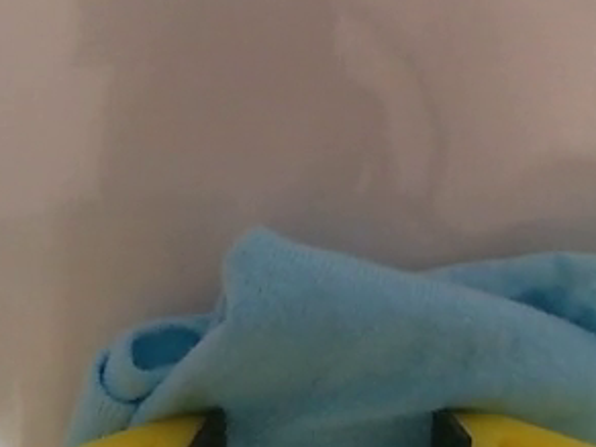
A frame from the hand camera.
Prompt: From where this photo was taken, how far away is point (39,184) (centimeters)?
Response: Roughly 9.0 cm.

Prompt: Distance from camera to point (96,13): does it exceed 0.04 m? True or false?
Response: true

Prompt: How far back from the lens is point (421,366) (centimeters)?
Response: Looks like 8.6 cm.

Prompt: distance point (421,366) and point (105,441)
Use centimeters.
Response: That's roughly 3.3 cm.

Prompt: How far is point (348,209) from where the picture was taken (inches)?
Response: The depth is 3.7 in.

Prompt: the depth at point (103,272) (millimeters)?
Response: About 93 mm from the camera.

